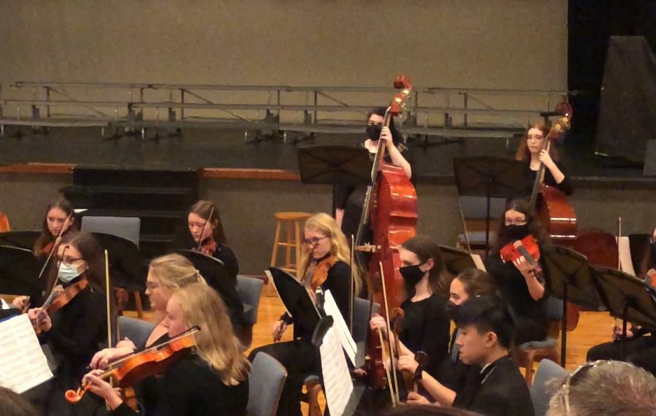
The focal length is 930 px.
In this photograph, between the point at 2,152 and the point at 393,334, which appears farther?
the point at 2,152

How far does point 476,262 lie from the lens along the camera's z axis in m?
4.98

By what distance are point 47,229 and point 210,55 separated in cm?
600

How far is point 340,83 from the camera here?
11312 mm

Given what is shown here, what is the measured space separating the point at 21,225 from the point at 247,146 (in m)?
2.49

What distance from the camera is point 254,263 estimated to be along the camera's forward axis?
823 cm

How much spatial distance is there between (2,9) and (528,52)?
6.48 m

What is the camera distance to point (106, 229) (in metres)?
6.49

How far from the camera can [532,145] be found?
653cm

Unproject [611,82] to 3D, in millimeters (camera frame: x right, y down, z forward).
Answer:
(2569, -1135, 8430)

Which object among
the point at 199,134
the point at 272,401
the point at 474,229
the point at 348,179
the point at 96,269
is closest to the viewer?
the point at 272,401

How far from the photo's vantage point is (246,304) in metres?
5.13

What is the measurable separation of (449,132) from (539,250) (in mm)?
4794

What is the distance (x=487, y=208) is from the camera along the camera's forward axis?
6.53 metres

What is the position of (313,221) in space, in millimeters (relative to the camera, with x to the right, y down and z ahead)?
(-76, 74, 4969)

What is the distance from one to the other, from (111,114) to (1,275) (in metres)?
7.04

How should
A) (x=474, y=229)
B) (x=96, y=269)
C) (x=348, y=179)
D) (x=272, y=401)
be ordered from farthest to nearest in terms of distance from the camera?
(x=474, y=229)
(x=348, y=179)
(x=96, y=269)
(x=272, y=401)

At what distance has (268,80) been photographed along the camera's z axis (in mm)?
11406

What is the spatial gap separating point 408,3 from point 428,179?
3980 mm

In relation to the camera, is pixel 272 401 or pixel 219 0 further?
pixel 219 0

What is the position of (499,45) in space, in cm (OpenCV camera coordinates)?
(202, -192, 1098)

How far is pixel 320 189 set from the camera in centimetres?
796

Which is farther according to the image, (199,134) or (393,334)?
(199,134)
